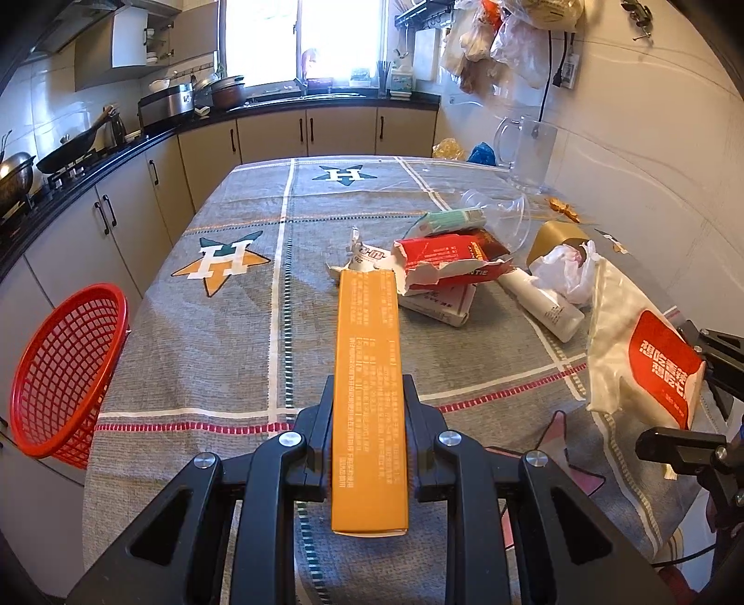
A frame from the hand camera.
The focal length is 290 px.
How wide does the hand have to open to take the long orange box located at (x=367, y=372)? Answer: 0.9 inches
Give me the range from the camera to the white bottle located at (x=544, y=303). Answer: 7.9 inches
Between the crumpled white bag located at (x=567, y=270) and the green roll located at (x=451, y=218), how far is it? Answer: 4.3 inches
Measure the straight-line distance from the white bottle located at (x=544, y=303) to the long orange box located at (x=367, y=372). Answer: 7.1 inches
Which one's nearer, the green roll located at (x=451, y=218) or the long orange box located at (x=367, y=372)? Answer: The long orange box
